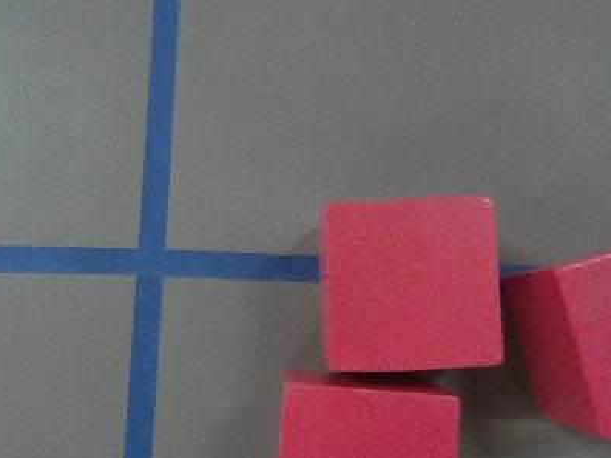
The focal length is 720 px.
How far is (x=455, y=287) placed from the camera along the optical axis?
0.237 metres

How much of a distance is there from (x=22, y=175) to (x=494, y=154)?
0.637 feet

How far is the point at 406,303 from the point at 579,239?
0.325ft

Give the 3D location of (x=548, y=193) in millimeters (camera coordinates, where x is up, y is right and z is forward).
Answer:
(14, 98, 298)

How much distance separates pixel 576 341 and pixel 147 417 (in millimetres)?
159

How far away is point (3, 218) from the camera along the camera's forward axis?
0.938 feet

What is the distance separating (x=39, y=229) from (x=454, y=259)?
0.540 ft

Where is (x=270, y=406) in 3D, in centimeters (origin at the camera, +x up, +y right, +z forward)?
(-7.0, -1.4, 28.2)

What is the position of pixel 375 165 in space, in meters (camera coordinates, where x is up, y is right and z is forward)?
(0.026, 0.029, 0.296)

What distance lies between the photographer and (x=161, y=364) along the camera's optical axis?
0.282m

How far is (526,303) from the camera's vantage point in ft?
0.879

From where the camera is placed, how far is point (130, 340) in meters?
0.282

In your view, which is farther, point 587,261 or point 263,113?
point 263,113

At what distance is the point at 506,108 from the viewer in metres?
0.300

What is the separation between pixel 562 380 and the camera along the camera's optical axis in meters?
0.249

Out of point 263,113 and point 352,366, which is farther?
point 263,113

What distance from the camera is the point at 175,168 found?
292 mm

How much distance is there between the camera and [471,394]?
0.285 m

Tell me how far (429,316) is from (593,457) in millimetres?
103

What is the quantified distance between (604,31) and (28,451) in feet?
0.946
